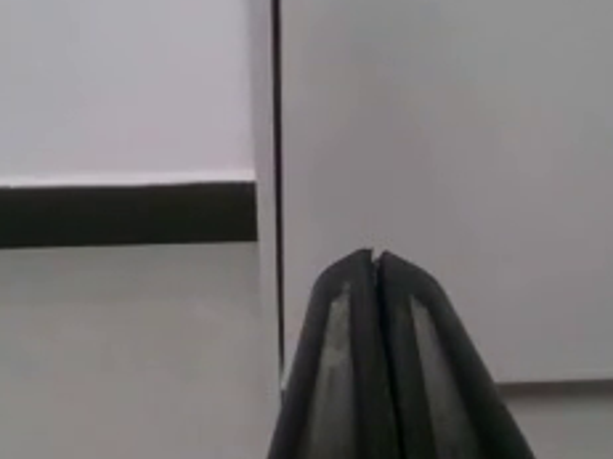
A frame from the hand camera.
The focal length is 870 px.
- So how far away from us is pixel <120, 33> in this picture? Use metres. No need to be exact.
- The depth is 0.72 m.
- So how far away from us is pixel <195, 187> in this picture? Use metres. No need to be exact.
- The depth is 0.82 m.
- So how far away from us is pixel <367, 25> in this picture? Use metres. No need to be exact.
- The depth is 0.39 m.
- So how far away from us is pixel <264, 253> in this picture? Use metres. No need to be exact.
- The depth is 0.48 m.
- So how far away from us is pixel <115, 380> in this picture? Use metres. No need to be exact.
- The depth is 0.76 m.
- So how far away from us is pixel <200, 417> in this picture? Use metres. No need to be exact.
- The depth is 0.74 m.
